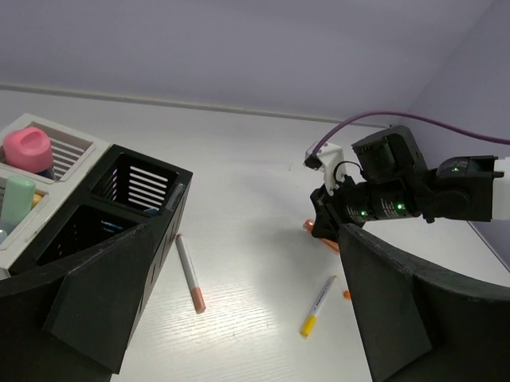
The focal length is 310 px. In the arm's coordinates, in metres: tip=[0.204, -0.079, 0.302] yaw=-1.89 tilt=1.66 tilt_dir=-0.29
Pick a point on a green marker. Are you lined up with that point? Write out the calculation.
Green marker: pixel (17, 199)
Spot straight below the gripper: below the image
Offset right in the image ≈ -0.179 m
Offset up in the image ≈ 0.105 m
Image right, in the arm's axes = (cos(yaw), sin(yaw)) = (cos(-1.89), sin(-1.89)) = (-0.314, -0.949)
Image up, in the arm's axes = (-sin(yaw), cos(yaw)) = (0.949, -0.314)
Move = offset right × image right + offset up × image up = -0.179 × (-0.314, -0.949) + 0.105 × (0.949, -0.314) = (0.156, 0.137) m
Target = tip + move = (0.204, -0.079) + (0.156, 0.137) = (0.360, 0.058) m
Length of the move = √(0.156² + 0.137²) = 0.208 m
Lined up (within 0.02 m)? 0.208 ≥ 0.02, so no
